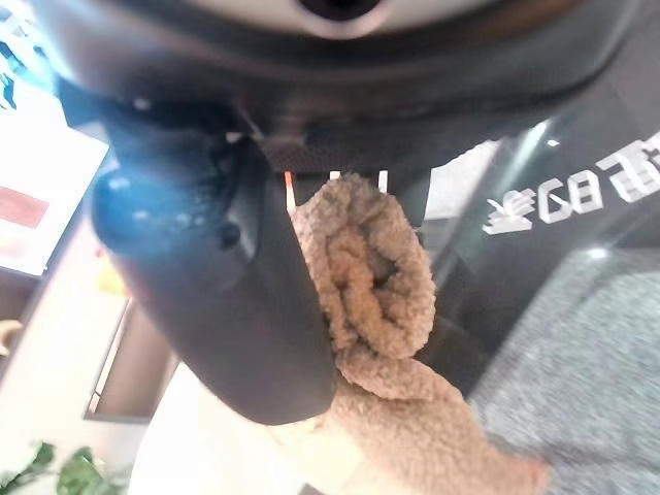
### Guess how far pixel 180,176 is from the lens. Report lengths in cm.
~5.2 centimeters.

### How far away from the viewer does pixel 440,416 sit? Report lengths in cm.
~9.1 centimeters.

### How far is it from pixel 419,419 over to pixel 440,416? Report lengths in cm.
~0.7 centimeters.

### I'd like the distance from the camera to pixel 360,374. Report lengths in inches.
~3.2 inches.

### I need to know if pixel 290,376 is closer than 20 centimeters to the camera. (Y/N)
Y.

